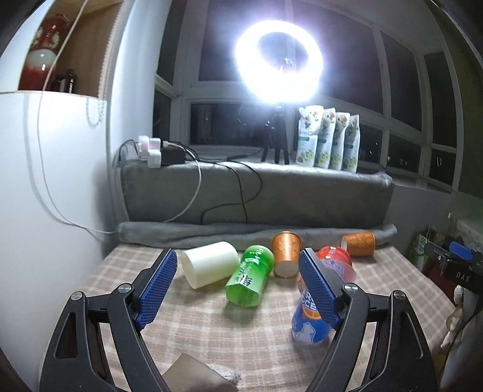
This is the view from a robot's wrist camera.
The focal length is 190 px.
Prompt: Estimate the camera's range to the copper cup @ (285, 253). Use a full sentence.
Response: The copper cup @ (285, 253) has a depth from the camera of 13.9 in.

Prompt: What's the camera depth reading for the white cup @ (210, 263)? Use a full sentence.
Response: The range from the camera to the white cup @ (210, 263) is 12.1 in.

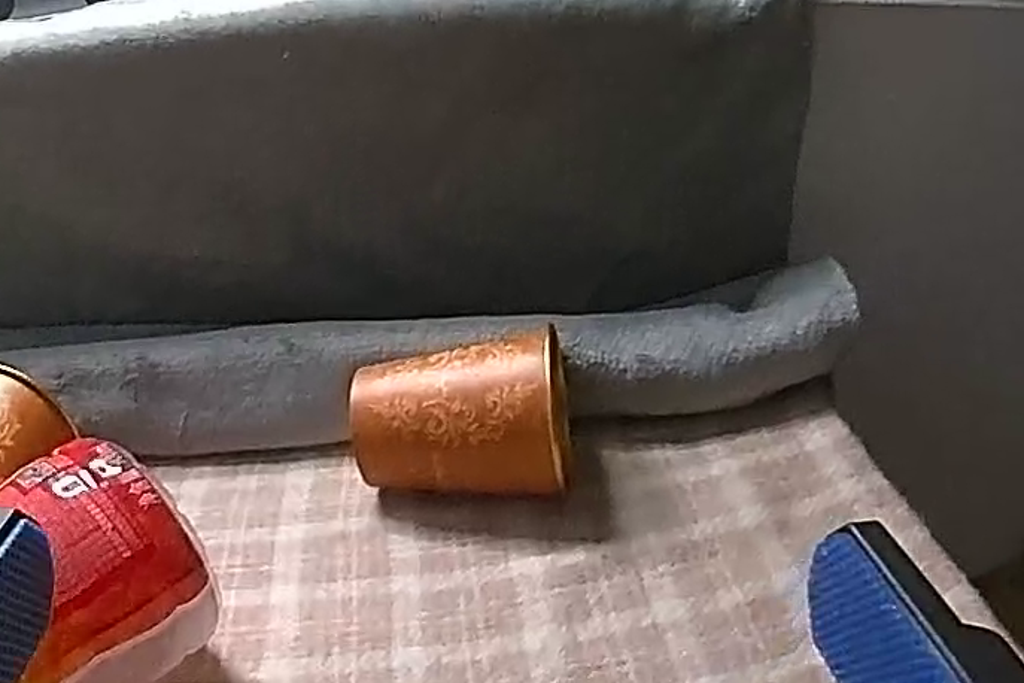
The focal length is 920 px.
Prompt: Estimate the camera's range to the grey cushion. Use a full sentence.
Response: The grey cushion has a depth from the camera of 16.3 in.

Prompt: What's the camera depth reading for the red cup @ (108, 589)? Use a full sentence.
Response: The range from the camera to the red cup @ (108, 589) is 9.8 in.

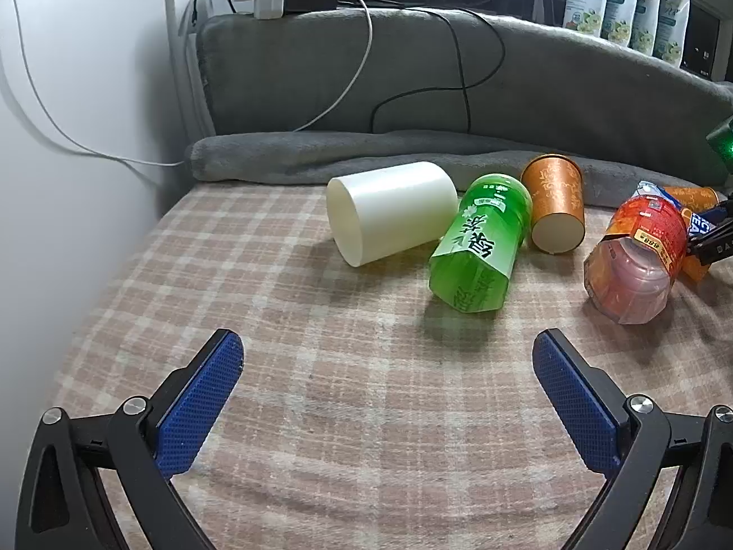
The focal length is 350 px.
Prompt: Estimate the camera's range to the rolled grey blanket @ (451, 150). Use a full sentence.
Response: The rolled grey blanket has a depth from the camera of 15.1 in.

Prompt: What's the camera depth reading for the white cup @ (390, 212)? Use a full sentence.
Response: The range from the camera to the white cup @ (390, 212) is 10.1 in.

